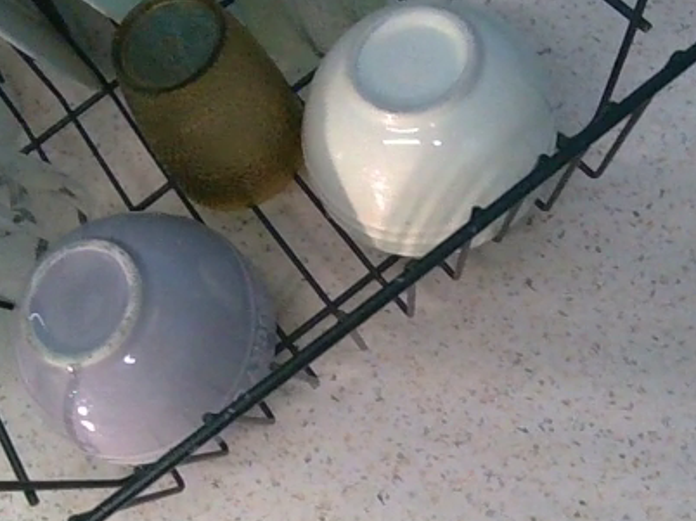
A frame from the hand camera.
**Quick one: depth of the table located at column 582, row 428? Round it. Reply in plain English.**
That's 28 centimeters.

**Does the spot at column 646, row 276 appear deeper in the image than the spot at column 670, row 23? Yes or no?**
No.

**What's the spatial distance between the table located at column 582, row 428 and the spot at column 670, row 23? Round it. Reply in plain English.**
roughly 21 centimeters

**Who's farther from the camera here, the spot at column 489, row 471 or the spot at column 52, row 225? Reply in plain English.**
The spot at column 52, row 225.

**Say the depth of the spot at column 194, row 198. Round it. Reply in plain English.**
About 33 centimeters.

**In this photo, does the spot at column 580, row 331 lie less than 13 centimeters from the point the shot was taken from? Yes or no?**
No.

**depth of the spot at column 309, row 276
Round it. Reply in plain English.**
I'd estimate 34 centimeters.

